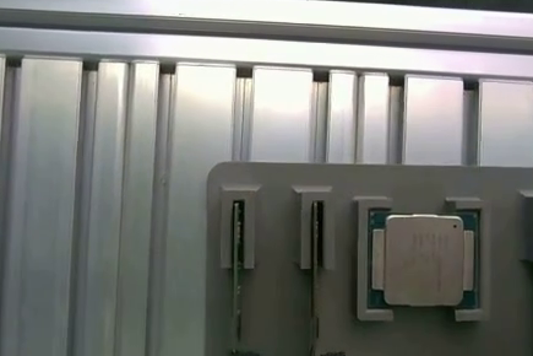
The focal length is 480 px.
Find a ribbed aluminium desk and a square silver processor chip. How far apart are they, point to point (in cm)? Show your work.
Ribbed aluminium desk: pixel (34, 255), depth ≈ 24.3 cm
Square silver processor chip: pixel (424, 260), depth ≈ 22.8 cm
Offset in the image plane ≈ 19.2 cm
Depth offset = 24.3 − 22.8 = 1.5 cm
Distance = √(offset in the image plane² + depth offset²) = √(19.2² + 1.5²) = 19.3 cm
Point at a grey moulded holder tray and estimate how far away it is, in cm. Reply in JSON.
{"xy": [268, 192], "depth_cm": 24.2}
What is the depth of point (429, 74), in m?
0.254
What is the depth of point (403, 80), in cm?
25.5
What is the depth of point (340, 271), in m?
0.239
